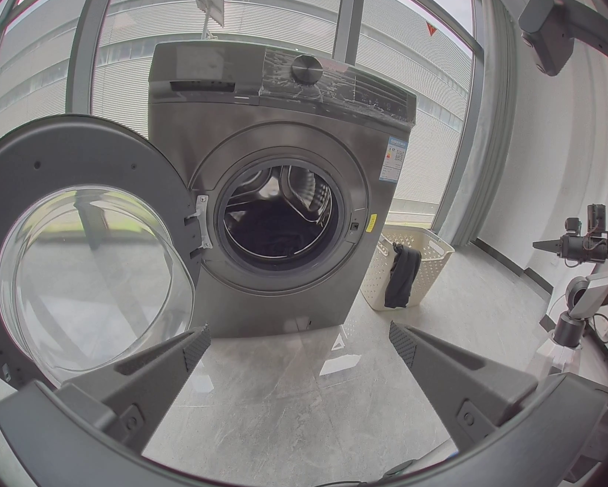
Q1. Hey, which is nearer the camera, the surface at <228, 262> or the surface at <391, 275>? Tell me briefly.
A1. The surface at <228, 262> is closest.

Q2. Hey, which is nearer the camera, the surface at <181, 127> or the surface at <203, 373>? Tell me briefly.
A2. The surface at <181, 127> is closest.

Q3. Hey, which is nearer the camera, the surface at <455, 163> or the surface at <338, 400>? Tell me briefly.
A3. The surface at <338, 400> is closest.

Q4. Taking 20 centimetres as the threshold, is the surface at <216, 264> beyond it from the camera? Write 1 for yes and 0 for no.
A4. 1

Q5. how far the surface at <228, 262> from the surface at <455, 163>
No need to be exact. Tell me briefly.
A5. 211 centimetres

